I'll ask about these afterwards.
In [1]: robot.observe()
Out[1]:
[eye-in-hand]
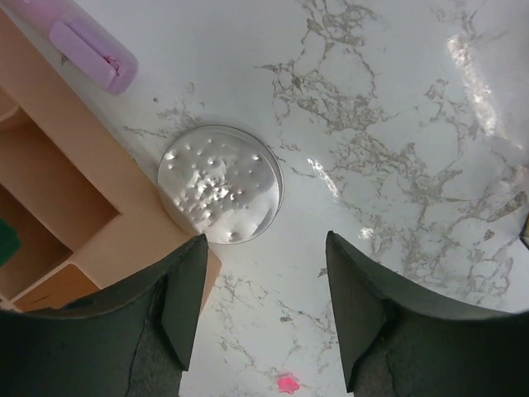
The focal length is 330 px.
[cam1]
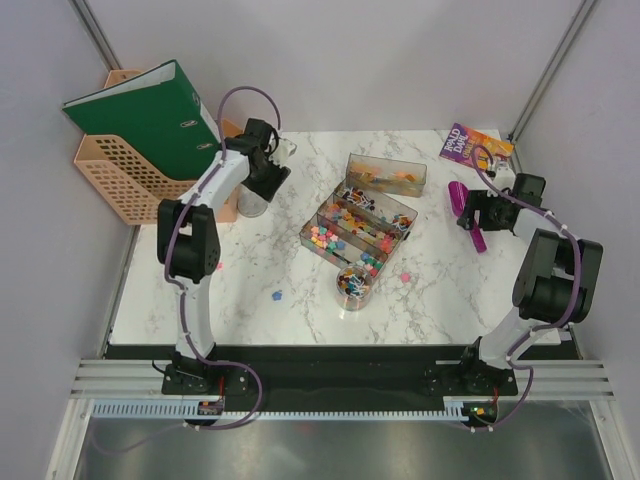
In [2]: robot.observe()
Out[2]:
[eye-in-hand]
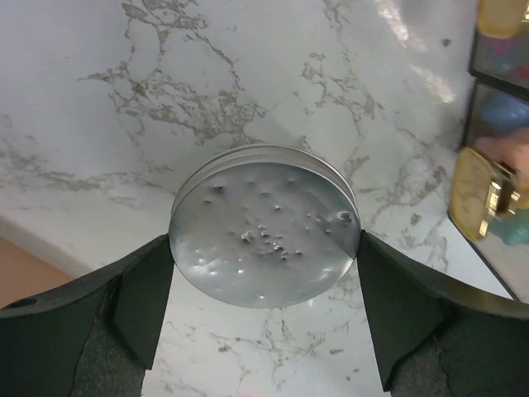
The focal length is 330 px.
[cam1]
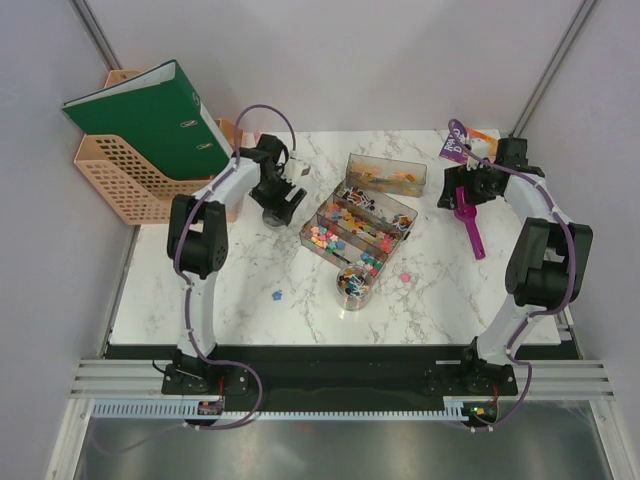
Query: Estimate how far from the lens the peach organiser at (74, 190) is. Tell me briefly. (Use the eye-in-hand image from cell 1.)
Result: Seen from the camera, the peach organiser at (74, 190) lies at a depth of 8.2 in.
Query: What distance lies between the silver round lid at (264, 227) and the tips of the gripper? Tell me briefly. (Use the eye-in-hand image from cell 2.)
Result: Measured at the fingertips, my distance to the silver round lid at (264, 227) is 0.7 in.
